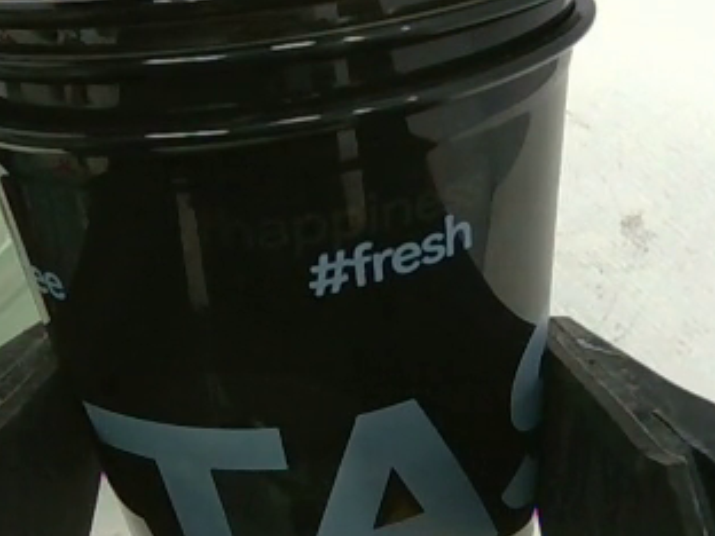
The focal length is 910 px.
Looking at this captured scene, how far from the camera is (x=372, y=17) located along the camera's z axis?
87 mm

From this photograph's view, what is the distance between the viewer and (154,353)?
105 mm

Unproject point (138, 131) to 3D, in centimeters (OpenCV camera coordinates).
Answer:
(-2.2, -1.4, 8.8)

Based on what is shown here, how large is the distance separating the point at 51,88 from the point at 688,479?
2.96 inches

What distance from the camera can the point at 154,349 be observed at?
104mm

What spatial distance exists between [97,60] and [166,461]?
0.168 ft

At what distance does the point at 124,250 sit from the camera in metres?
0.098

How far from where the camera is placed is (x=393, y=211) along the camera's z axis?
9.7cm

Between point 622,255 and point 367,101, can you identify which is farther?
point 622,255

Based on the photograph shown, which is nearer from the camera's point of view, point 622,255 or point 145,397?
point 145,397

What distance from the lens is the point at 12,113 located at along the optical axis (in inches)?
3.77

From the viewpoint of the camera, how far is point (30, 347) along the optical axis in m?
0.126

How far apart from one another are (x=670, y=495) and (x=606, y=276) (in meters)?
0.322

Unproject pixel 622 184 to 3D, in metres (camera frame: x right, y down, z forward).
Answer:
(0.124, -0.040, 0.426)

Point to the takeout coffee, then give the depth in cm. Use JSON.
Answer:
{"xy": [283, 239], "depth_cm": 9.5}

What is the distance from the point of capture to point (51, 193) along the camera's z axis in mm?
99

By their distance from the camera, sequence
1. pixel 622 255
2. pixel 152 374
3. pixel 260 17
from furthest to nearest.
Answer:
pixel 622 255 → pixel 152 374 → pixel 260 17

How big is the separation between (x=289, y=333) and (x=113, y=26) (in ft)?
0.124
